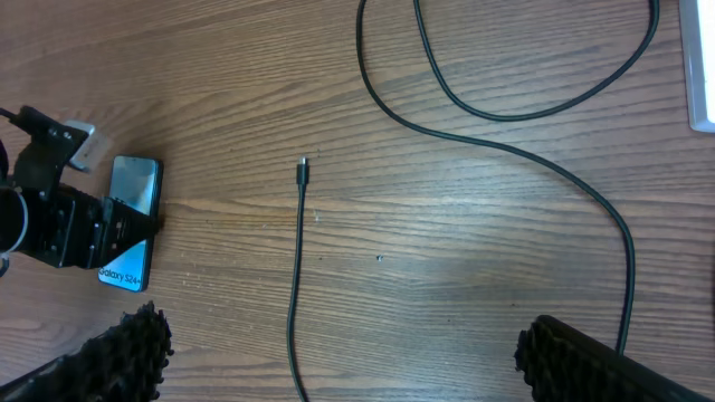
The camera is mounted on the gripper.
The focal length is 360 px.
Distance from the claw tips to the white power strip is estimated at 320 millimetres.
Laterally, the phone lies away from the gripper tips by 260 millimetres left.
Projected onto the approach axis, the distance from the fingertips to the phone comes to 317 millimetres.
